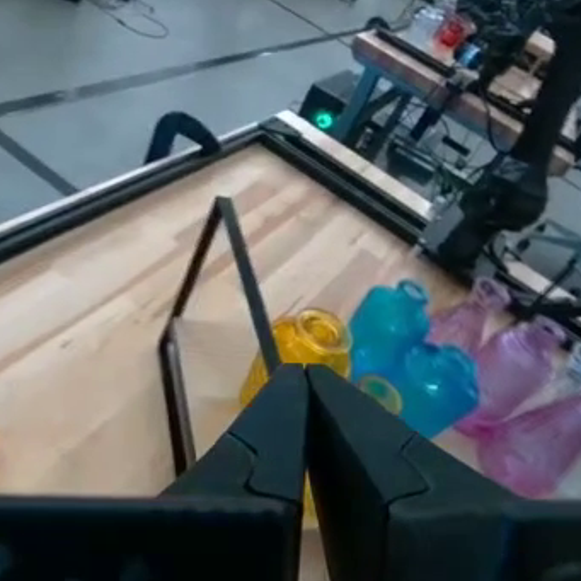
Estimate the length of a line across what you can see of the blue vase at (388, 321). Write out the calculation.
True size ≈ 7.0 cm
Opposite edges: (387, 287), (391, 367)
Apparent size = √((391 − 387)² + (367 − 287)²) = 80 px
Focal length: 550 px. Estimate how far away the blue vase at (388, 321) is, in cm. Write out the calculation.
Depth = focal length × true size / apparent size = 550 × 7.0 / 80 = 48.1 cm
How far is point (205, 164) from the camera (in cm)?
78.9
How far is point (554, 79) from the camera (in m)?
0.716
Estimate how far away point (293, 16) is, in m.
4.727
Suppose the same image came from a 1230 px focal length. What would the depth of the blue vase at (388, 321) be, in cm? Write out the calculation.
Depth = focal length × true size / apparent size = 1230 × 7.0 / 80 = 107.6 cm
